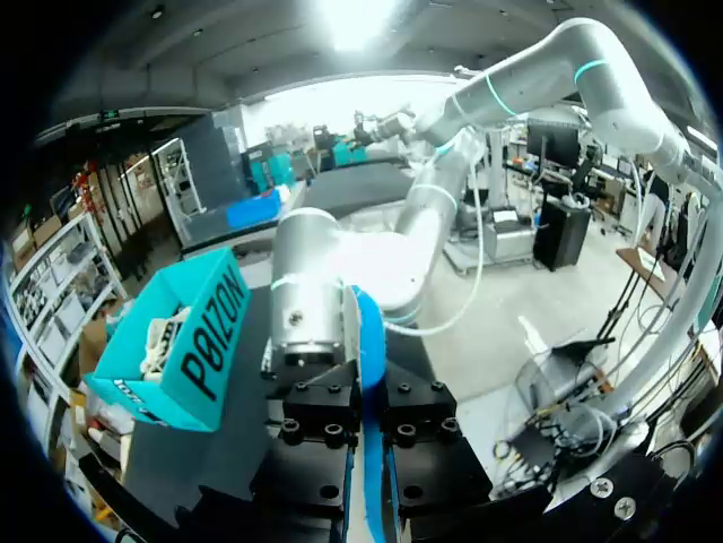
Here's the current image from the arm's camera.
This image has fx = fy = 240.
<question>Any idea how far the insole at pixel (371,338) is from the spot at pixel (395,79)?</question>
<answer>about 561.5cm</answer>
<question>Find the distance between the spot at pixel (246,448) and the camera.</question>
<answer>about 27.4cm</answer>
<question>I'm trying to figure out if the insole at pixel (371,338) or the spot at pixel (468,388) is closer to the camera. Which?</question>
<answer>the insole at pixel (371,338)</answer>
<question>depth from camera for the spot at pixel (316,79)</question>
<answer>about 359.6cm</answer>
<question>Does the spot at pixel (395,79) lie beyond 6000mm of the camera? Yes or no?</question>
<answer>no</answer>
